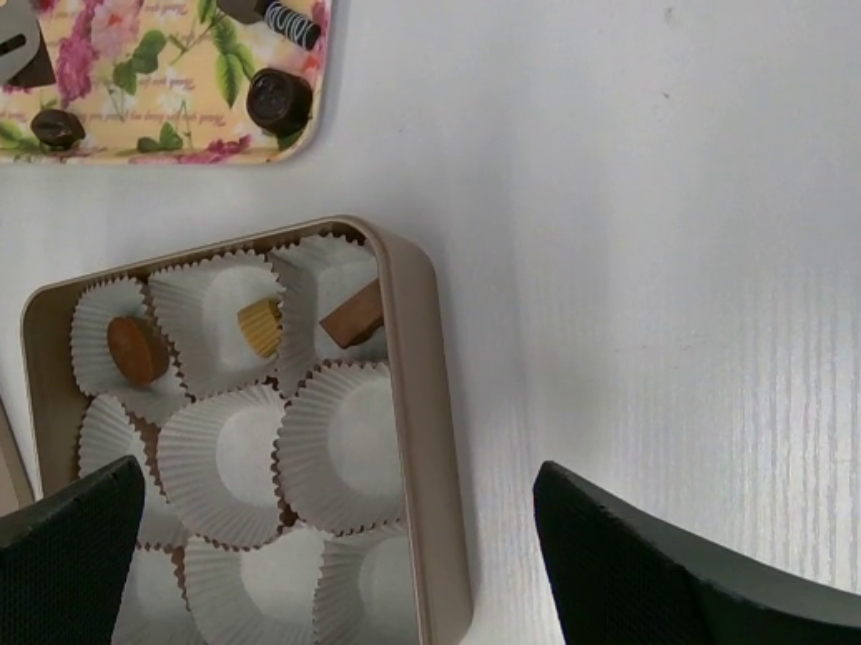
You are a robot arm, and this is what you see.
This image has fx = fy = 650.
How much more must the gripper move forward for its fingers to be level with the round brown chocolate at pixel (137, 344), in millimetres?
143mm

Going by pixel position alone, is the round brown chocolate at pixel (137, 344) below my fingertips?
no

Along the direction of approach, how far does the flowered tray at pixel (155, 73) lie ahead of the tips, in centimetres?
25.1cm

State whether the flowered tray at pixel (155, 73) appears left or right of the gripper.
left

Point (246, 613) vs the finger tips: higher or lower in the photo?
lower

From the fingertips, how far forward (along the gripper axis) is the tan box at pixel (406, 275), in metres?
0.109m

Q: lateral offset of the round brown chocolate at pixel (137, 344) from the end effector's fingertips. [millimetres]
102mm to the left

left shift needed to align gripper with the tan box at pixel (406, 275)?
no

